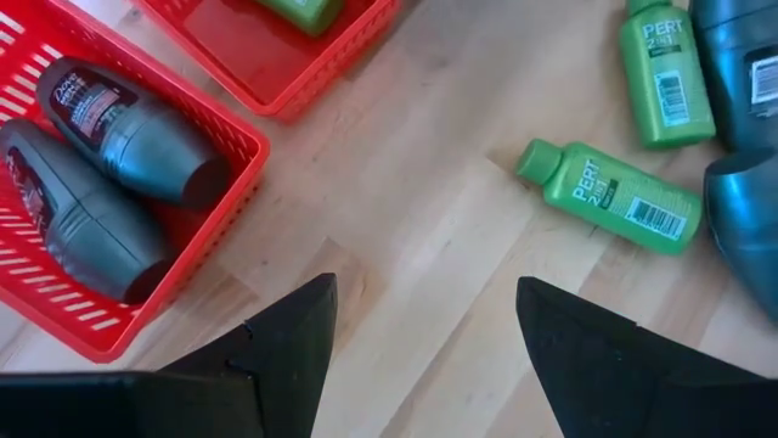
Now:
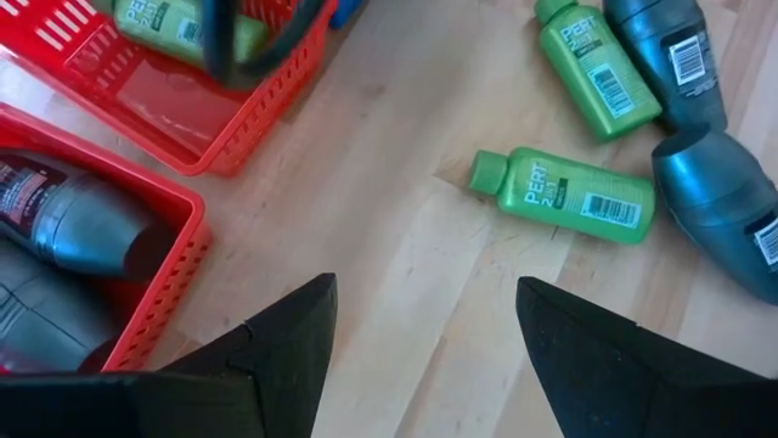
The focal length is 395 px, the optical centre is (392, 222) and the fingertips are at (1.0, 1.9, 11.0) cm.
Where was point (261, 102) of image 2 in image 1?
[334, 57]
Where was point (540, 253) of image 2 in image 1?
[576, 249]
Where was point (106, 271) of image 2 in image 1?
[165, 197]
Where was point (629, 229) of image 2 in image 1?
[670, 240]
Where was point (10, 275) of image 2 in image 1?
[77, 184]
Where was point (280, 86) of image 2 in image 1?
[353, 43]
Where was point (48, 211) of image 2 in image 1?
[118, 129]
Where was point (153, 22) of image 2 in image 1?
out of view
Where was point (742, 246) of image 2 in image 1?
[775, 275]
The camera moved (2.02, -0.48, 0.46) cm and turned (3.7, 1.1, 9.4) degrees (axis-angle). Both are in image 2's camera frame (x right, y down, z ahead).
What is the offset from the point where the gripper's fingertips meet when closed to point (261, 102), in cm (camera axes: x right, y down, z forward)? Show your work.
Same point in image 1: (334, 57)
Lens distortion: small
Without the rotation = (334, 57) rotated by (-3.7, -1.1, -9.4) degrees = (304, 98)
Disparity in x = 304 - 261 = 43 px
Pixels from centre = 304 - 392 = -88 px
Depth = (focal length * move right - pixels from centre * move ahead) / disparity = (395 * 2.02 - (-88) * 0.46) / 43 = (797.9 - (-40.48)) / 43 = 838.38 / 43 = 19.5 cm
Right of the camera = (x - centre x) * depth / focal length = (261 - 392) * 19.5 / 395 = -6.5 cm
Down from the camera = (y - centre y) * depth / focal length = (102 - 222) * 19.5 / 395 = -5.9 cm
Offset = (right, down, depth) - fingertips = (-6.5, -5.9, 19.5) - (1.0, 1.9, 11.0) = (-7.5, -7.8, 8.5) cm
Between the fingers? no
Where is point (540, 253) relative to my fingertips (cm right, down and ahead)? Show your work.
Same point in image 1: (576, 249)
Lens distortion: small
Without the rotation = (576, 249) rotated by (-3.7, -1.1, -9.4) degrees = (572, 245)
Disparity in x = 572 - 540 = 32 px
Pixels from centre = 572 - 392 = 180 px
Depth = (focal length * move right - pixels from centre * move ahead) / disparity = (395 * 2.02 - 180 * 0.46) / 32 = (797.9 - 82.8) / 32 = 715.1 / 32 = 22.3 cm
Right of the camera = (x - centre x) * depth / focal length = (540 - 392) * 22.3 / 395 = 8.4 cm
Down from the camera = (y - centre y) * depth / focal length = (253 - 222) * 22.3 / 395 = 1.8 cm
Offset = (right, down, depth) - fingertips = (8.4, 1.8, 22.3) - (1.0, 1.9, 11.0) = (7.4, -0.1, 11.3) cm
Between the fingers? no
